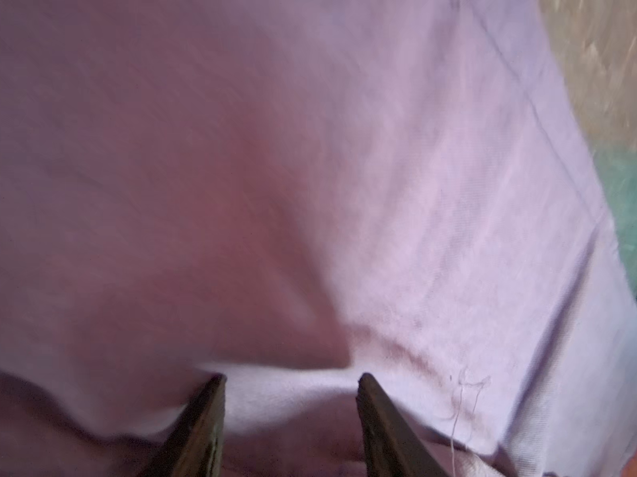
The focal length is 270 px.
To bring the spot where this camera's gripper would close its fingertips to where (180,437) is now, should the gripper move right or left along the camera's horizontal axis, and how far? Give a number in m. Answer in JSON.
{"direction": "left", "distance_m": 0.024}

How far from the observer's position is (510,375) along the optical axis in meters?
0.215

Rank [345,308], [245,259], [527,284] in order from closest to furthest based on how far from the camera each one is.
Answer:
[245,259]
[345,308]
[527,284]

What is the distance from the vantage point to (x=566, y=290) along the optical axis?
23.7 cm

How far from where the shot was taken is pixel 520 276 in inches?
7.56

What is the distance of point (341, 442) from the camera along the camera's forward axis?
0.130 metres

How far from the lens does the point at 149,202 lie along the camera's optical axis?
2.84 inches

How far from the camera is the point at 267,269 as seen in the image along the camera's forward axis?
0.094 m

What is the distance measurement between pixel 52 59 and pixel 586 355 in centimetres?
43.7

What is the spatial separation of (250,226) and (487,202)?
5.20 inches

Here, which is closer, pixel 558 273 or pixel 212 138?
pixel 212 138

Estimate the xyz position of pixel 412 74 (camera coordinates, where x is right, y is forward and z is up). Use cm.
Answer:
(3.7, 11.1, 6.1)

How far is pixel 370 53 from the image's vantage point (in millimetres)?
99

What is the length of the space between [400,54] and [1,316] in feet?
0.474

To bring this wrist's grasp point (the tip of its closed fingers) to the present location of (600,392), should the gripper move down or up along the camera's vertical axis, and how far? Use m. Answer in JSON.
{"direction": "down", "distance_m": 0.124}

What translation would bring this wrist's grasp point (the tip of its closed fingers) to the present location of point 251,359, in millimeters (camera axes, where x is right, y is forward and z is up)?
(-14, 1, 9)

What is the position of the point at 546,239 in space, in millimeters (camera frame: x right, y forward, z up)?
(155, 201, -1)

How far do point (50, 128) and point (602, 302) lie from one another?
42.4cm

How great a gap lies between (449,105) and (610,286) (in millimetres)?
300

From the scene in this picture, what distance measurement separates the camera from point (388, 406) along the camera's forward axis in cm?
7.9

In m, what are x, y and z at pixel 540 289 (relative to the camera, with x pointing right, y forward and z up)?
(0.159, 0.212, -0.035)

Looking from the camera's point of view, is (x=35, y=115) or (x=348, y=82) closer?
(x=35, y=115)

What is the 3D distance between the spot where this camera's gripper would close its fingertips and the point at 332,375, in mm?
30

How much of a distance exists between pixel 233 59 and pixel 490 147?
0.132 metres

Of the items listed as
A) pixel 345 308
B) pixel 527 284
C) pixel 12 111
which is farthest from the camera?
pixel 527 284

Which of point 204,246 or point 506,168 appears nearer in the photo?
point 204,246

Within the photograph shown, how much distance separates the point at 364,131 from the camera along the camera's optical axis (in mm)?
104
